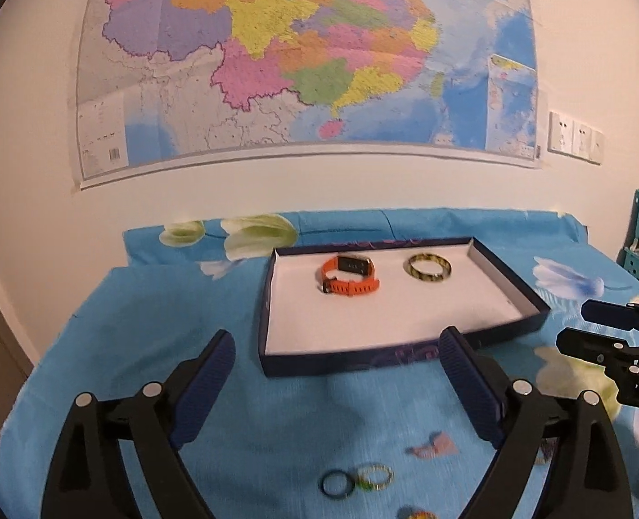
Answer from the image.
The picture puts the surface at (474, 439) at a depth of 14.8 centimetres.
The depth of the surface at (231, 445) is 15.9 centimetres.
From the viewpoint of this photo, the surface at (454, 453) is 14.2 centimetres away.
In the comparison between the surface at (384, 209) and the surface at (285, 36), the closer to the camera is the surface at (285, 36).
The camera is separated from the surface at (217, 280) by 35.0 centimetres.
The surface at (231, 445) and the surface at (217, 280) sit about 22.9 centimetres from each other.
